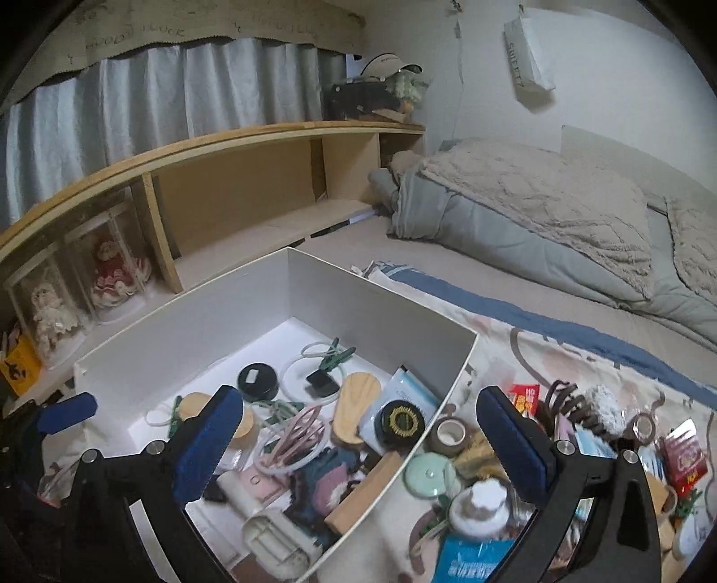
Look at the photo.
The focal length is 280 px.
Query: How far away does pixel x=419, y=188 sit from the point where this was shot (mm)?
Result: Looks like 645 millimeters.
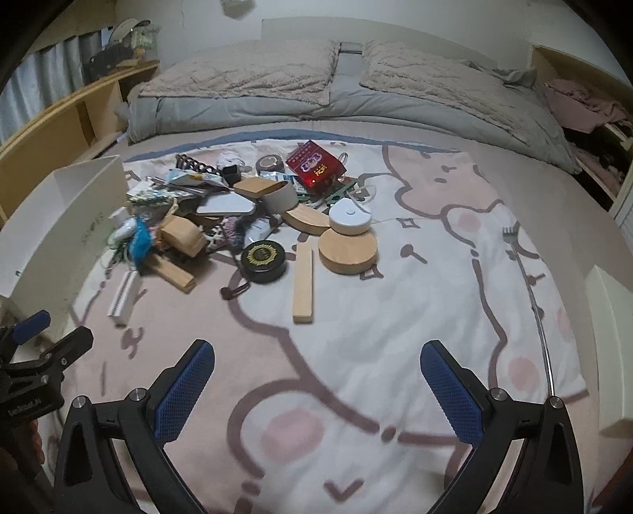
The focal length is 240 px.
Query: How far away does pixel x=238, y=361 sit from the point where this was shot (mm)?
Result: Looks like 193 millimeters.
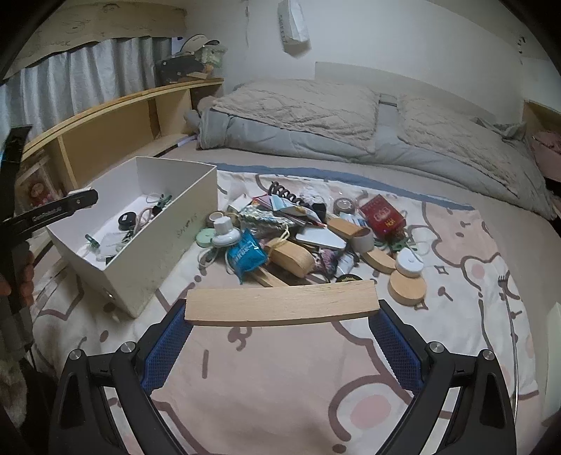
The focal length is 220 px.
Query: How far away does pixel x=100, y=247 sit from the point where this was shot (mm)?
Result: Looks like 336 millimeters.
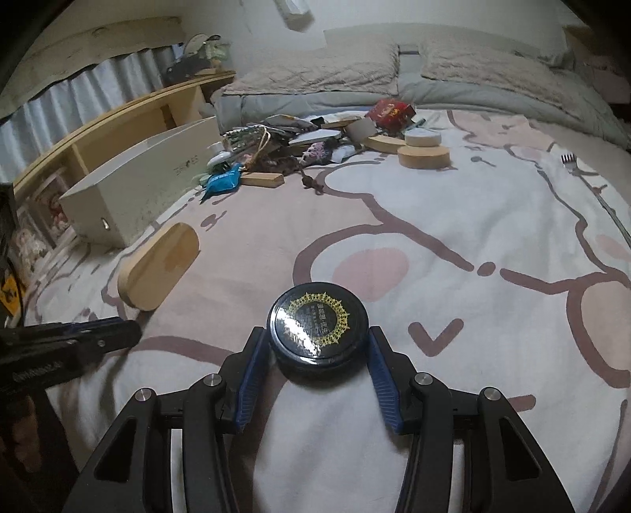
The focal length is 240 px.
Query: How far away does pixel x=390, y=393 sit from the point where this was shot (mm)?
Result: Looks like 78 millimeters.
